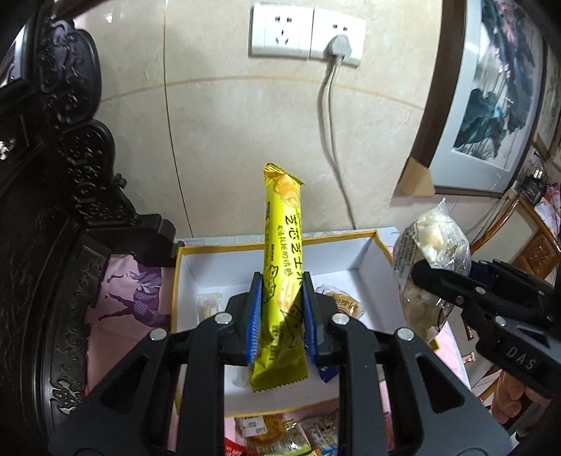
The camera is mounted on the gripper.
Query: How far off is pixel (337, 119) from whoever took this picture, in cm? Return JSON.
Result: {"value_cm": 33.2}
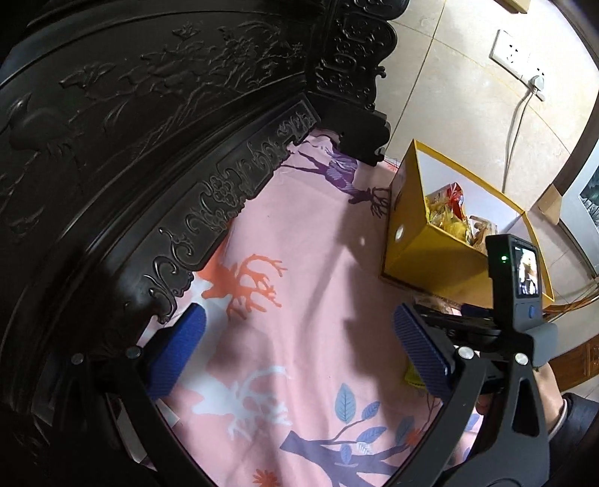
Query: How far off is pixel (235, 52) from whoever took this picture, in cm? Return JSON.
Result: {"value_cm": 17.2}
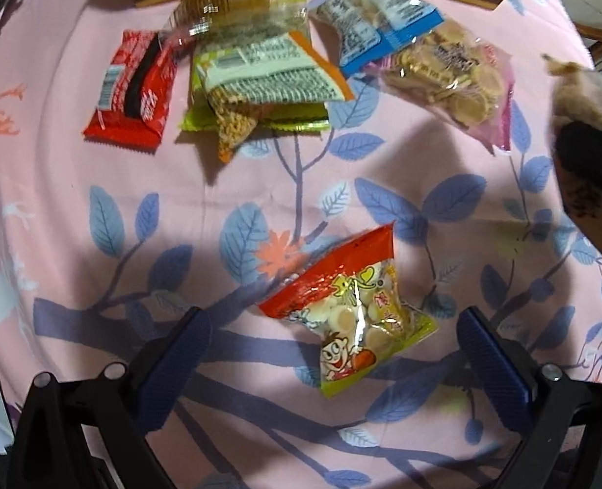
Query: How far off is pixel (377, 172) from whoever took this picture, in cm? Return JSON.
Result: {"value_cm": 16.3}
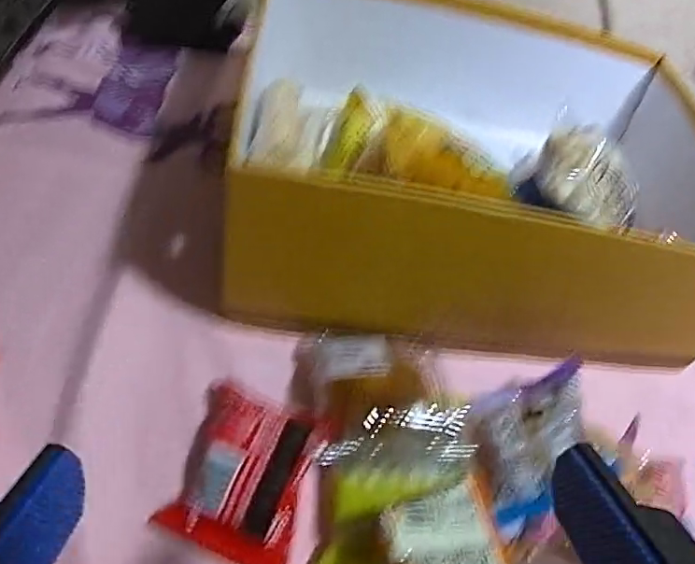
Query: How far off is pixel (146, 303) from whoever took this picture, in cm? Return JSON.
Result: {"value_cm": 31.1}
